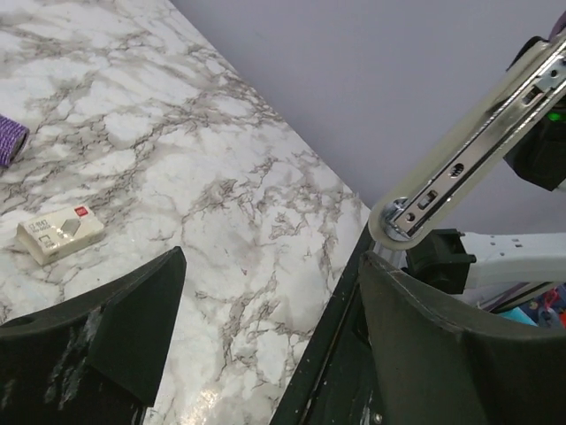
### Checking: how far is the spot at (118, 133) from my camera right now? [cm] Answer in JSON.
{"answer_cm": 40.0}

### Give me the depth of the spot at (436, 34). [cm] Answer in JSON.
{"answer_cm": 63.5}

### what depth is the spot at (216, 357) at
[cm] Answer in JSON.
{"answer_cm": 30.9}

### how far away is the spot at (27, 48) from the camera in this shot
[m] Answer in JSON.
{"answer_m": 0.390}

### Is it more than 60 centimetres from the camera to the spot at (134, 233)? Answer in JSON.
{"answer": false}

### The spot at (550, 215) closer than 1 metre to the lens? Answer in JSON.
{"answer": true}

